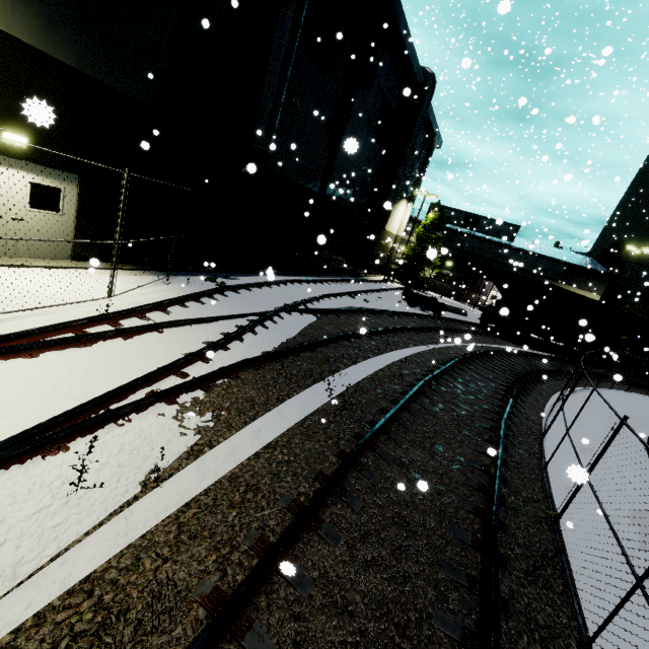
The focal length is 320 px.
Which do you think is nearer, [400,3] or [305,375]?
[305,375]

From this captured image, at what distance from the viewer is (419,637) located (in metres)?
3.03

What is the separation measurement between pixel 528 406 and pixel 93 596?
11.7 metres

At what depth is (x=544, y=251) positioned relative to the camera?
3691cm

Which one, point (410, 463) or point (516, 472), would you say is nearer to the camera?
point (410, 463)

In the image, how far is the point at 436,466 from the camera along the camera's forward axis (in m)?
5.68

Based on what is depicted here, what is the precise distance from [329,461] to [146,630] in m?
2.81

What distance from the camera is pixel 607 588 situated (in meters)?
4.49

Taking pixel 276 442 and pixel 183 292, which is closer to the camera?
pixel 276 442

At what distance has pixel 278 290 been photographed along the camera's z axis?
1405cm

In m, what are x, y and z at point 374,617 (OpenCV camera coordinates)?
(0.48, 2.78, 3.08)

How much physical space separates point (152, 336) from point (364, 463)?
4919 millimetres

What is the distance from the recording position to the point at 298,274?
21.0m

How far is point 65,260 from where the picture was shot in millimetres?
9711

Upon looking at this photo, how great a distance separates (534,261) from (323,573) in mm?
40470

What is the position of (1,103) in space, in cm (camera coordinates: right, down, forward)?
(-729, -498, 732)

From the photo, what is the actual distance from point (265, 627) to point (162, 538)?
1.28 meters

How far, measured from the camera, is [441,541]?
4176 mm

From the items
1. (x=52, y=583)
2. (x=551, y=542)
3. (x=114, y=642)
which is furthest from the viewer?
(x=551, y=542)

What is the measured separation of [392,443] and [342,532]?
235 centimetres

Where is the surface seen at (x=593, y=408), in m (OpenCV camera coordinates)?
(11.03, 3.43, 13.29)

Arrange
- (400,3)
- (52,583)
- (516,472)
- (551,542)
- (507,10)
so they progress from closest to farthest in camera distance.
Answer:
(52,583)
(507,10)
(551,542)
(516,472)
(400,3)

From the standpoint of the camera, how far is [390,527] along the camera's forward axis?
4.12 meters
